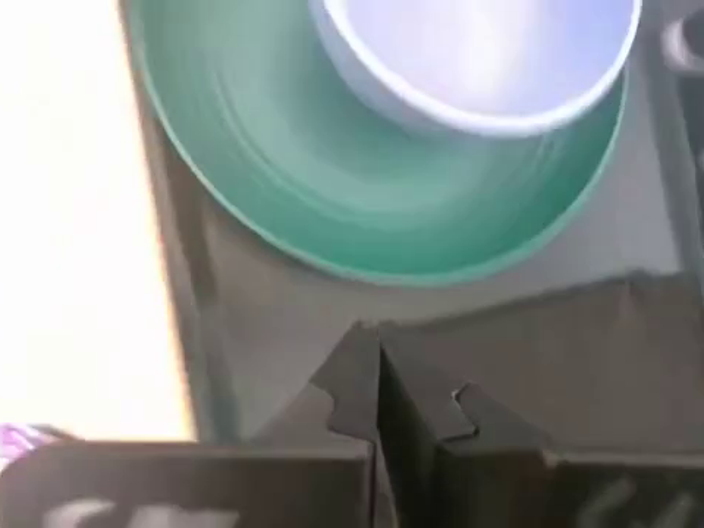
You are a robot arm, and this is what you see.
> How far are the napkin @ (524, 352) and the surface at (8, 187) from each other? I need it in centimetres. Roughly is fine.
27 centimetres
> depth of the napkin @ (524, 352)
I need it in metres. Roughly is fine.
0.27 metres
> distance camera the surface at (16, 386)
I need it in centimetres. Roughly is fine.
20 centimetres
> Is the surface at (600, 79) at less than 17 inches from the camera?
Yep
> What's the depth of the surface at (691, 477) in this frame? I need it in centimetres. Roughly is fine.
4 centimetres
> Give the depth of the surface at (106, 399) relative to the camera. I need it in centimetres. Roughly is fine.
21 centimetres
